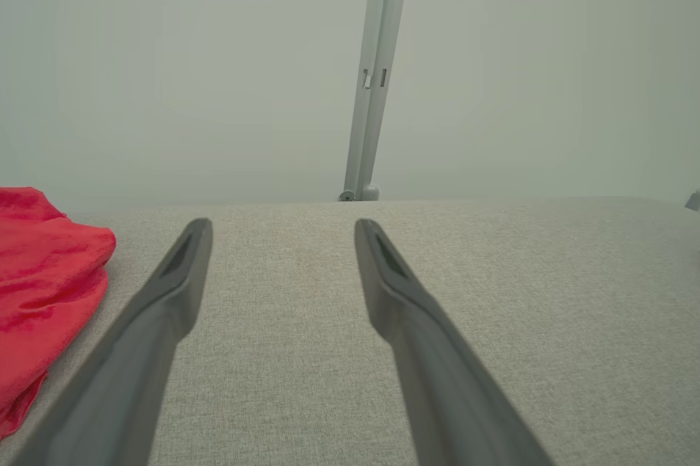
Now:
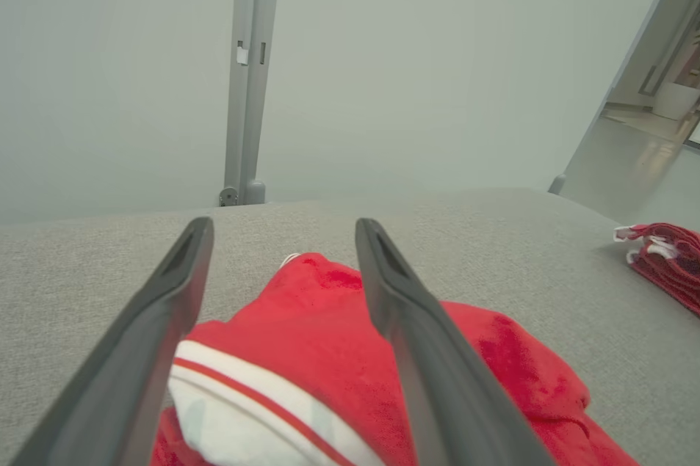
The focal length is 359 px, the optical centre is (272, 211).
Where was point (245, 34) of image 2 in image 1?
[370, 63]
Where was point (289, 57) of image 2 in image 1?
[406, 79]
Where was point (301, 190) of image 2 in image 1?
[411, 195]
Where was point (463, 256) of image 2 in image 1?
[562, 245]
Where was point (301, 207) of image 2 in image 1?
[419, 203]
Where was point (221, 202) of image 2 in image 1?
[339, 203]
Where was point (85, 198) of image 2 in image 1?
[235, 195]
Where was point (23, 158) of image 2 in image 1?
[196, 163]
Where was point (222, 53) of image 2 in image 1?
[349, 80]
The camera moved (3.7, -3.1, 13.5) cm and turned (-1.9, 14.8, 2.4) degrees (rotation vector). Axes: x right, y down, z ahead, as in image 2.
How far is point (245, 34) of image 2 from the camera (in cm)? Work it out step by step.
Same point in image 1: (370, 63)
Lens distortion: small
Corrected for the turn = (370, 63) rotated by (1.9, -14.8, -2.4) degrees = (269, 52)
Shift in x = 269 − 245 = 24 px
Pixels from centre = 269 − 272 = -3 px
Depth = (focal length × move right − pixels from centre × move ahead) ÷ shift = (359 × 3.7 − (-3) × 13.5) ÷ 24 = (1328.3 − (-40.5)) ÷ 24 = 1368.8 ÷ 24 = 57.0 cm
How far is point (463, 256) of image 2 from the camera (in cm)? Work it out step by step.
Same point in image 1: (562, 245)
Lens distortion: small
Corrected for the turn = (562, 245) rotated by (1.9, -14.8, -2.4) degrees = (433, 220)
Shift in y = 220 − 256 = -36 px
Pixels from centre = 220 − 211 = 9 px
Depth = (focal length × move down − pixels from centre × move ahead) ÷ shift = (359 × (-3.1) − 9 × 13.5) ÷ (-36) = (-1112.9 − 121.5) ÷ (-36) = -1234.4 ÷ (-36) = 34.3 cm
